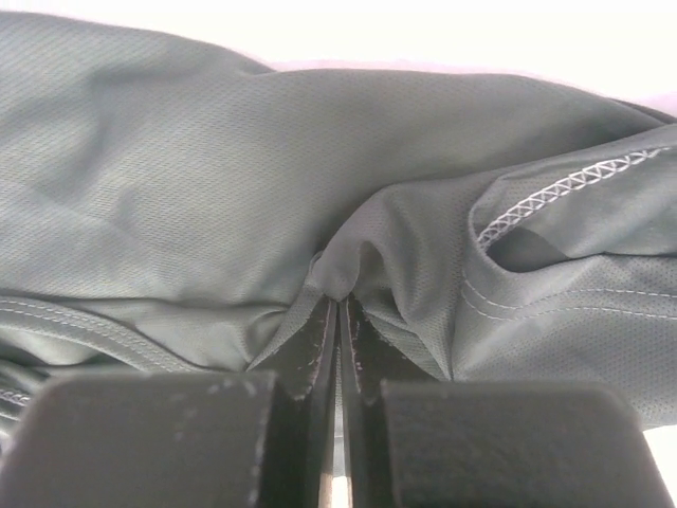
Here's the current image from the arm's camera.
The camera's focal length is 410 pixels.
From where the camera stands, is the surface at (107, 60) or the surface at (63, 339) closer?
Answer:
The surface at (107, 60).
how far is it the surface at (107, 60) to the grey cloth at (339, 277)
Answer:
Approximately 93 mm.
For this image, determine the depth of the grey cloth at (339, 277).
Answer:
Approximately 137 mm.
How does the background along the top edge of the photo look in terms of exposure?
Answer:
Very bright and overexposed
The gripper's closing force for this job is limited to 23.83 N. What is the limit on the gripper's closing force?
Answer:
23.83 N
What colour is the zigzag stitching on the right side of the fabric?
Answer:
White
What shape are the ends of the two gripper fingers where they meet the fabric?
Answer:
They taper to narrow, pointed tips.
